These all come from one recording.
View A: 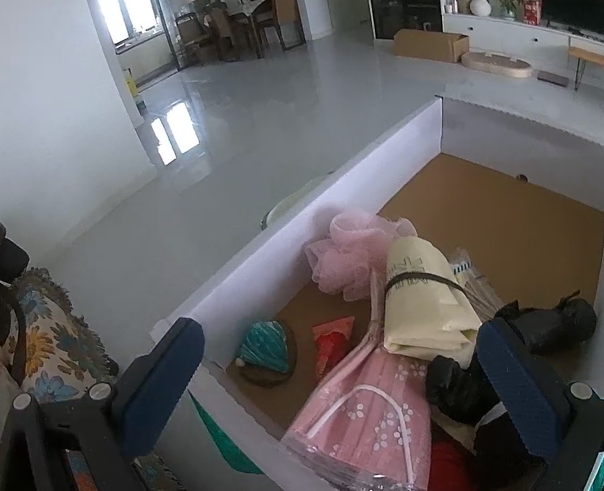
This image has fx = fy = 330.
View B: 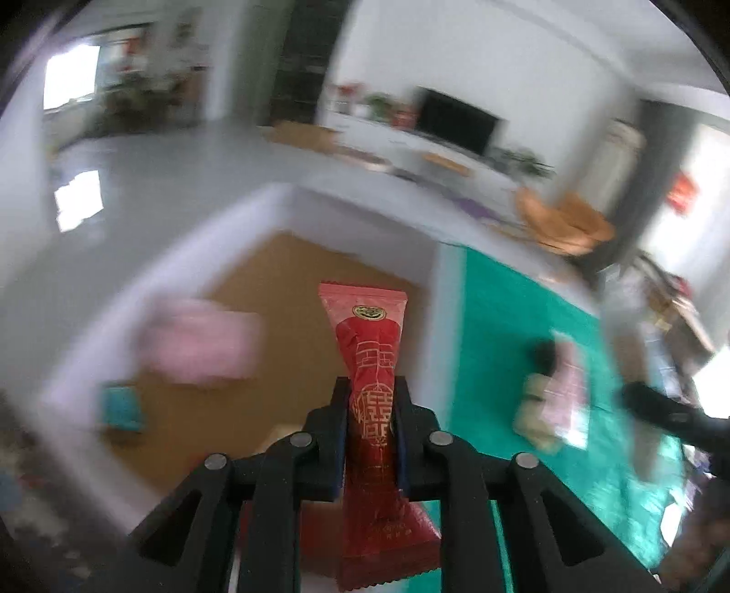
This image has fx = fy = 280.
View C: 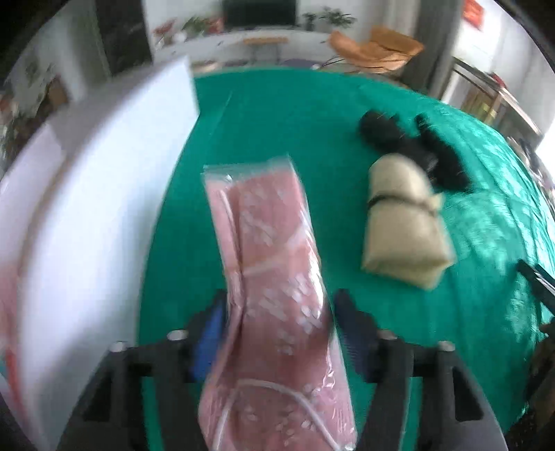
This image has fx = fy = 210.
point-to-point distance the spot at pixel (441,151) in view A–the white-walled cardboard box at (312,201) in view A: 26.0 cm.
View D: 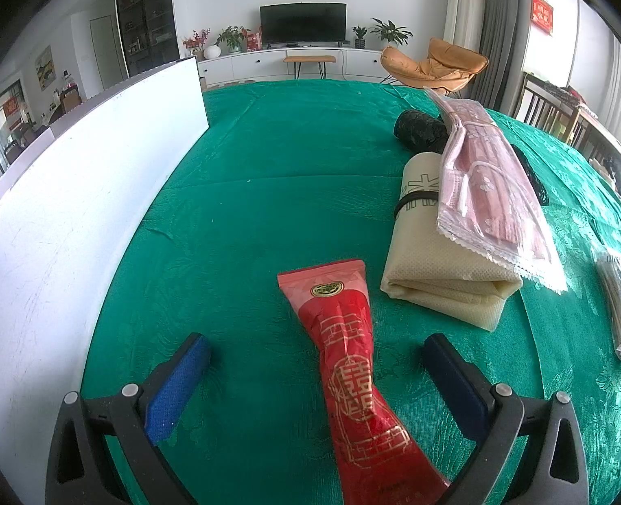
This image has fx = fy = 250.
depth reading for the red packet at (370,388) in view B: 9.8 cm.
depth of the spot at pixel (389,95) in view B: 216.3 cm.
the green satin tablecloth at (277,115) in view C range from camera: 24.9 cm.
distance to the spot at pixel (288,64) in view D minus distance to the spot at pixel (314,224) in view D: 181.5 cm.
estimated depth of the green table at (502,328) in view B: 47.2 cm.
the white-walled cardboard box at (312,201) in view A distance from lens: 29.4 cm.
